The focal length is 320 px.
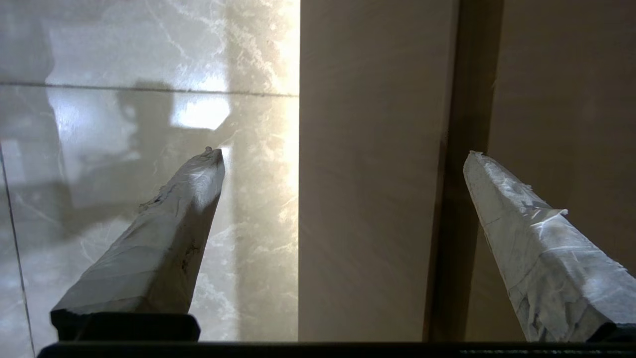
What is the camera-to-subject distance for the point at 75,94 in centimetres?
51.0

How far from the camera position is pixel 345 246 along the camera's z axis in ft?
1.002

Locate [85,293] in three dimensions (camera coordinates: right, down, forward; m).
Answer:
(-0.047, 0.022, 0.064)

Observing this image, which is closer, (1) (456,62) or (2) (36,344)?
(1) (456,62)

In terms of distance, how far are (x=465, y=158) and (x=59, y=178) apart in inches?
24.01

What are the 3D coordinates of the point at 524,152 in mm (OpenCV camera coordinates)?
(93, -13, 145)

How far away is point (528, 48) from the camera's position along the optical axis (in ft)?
0.456

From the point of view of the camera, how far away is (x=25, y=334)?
54.4cm

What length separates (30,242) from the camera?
0.524 m

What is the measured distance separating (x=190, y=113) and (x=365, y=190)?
42.8cm

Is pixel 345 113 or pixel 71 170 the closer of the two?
pixel 345 113

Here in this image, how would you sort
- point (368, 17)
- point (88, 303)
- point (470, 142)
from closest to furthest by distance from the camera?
1. point (88, 303)
2. point (470, 142)
3. point (368, 17)

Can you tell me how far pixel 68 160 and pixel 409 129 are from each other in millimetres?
561

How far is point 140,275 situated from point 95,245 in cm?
60.8

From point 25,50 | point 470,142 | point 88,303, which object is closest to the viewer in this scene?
point 88,303

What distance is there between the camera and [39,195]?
1.696 feet

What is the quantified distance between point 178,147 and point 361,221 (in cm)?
43.0

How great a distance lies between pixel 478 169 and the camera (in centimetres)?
11.6

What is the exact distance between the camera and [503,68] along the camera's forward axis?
152mm

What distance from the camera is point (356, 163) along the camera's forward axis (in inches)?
11.13

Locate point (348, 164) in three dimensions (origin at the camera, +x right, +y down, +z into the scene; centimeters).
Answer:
(2.7, -1.5, 29.7)

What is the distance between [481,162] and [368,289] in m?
0.177
